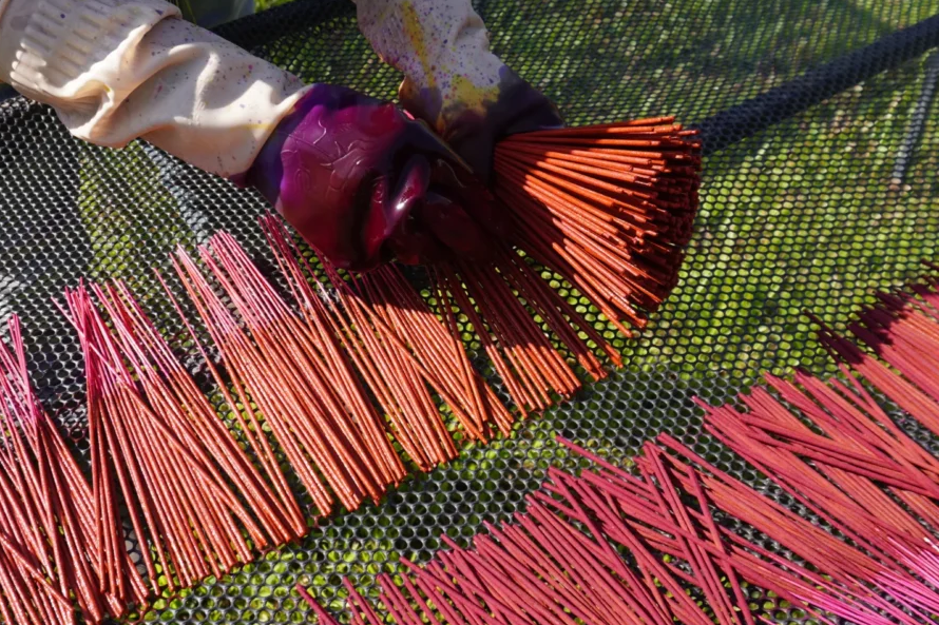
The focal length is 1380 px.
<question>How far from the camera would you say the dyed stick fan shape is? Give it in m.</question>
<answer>It's 0.828 metres away.</answer>
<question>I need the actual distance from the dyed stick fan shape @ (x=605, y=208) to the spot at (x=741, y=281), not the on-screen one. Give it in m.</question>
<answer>0.178 metres</answer>
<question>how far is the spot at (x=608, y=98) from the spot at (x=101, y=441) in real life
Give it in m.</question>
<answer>I get 0.503 metres.</answer>
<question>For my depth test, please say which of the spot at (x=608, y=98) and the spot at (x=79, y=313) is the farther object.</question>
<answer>Probably the spot at (x=608, y=98).</answer>
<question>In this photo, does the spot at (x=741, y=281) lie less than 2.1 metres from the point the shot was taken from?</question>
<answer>Yes.</answer>
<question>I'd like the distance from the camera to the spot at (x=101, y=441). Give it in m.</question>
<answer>Approximately 0.849 metres.</answer>
